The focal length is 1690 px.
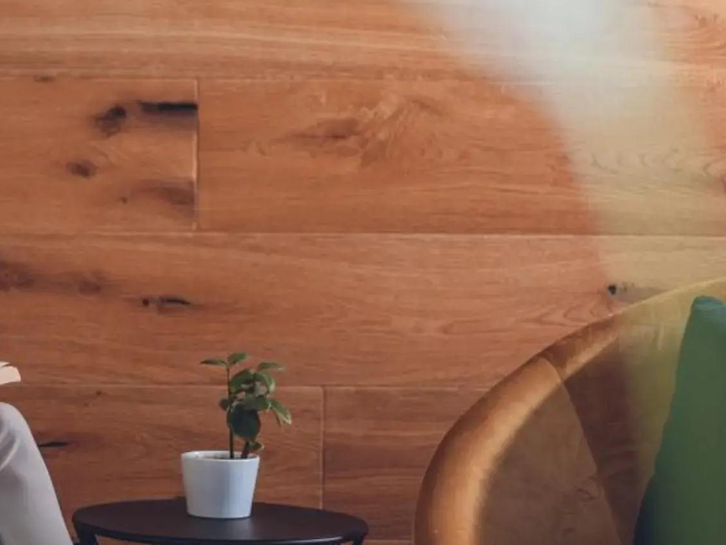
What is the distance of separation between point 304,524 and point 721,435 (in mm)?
521

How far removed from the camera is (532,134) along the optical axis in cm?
250

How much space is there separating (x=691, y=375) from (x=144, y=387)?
757 millimetres

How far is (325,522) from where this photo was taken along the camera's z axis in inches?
82.4

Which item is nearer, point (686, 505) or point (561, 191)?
point (686, 505)

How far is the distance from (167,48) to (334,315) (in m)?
0.45

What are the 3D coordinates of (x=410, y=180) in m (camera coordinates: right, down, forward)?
(0.07, -0.13, 2.48)

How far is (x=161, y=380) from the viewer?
2.43 m

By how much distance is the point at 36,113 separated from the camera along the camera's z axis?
7.84 ft

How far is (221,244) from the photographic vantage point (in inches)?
96.0

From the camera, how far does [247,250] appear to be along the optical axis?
2.44 meters

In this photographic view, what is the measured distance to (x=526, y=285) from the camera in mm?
2511

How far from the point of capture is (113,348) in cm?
241

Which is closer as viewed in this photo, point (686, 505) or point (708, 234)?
point (686, 505)

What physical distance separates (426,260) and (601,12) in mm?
438

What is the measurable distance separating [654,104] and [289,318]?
24.2 inches

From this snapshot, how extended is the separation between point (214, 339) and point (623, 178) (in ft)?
2.09

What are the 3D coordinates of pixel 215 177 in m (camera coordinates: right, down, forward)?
(-0.21, -0.14, 2.44)

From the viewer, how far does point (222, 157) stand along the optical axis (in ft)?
8.00

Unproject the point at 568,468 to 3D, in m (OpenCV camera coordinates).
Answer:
(0.26, 0.25, 2.22)
